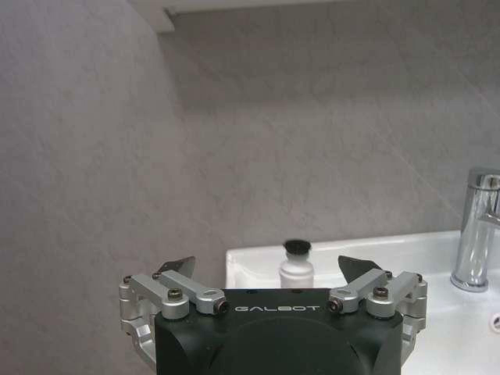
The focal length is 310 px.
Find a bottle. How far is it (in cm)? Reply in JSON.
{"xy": [297, 266], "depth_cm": 34.1}
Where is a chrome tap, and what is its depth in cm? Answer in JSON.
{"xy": [479, 230], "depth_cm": 46.0}
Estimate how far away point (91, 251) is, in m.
0.55
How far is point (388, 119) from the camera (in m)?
0.51
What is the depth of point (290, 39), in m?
0.48
